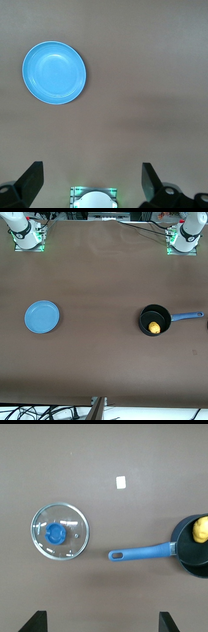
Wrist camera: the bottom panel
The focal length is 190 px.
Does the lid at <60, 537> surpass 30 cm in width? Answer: No.
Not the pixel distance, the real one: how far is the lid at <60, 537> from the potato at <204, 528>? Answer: roughly 37.3 cm
